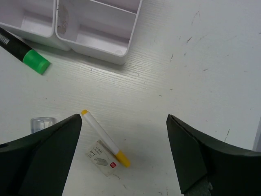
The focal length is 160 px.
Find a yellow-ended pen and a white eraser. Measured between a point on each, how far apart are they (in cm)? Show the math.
Yellow-ended pen: pixel (101, 137), depth ≈ 27.5 cm
White eraser: pixel (99, 160), depth ≈ 26.4 cm
Offset in the image plane ≈ 3.6 cm
Depth offset = 27.5 - 26.4 = 1.1 cm
Total distance = √(offset in the image plane² + depth offset²) = √(3.6² + 1.1²) = 3.8 cm
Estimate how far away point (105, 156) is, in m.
0.26
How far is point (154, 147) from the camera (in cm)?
28.2
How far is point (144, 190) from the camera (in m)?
0.28
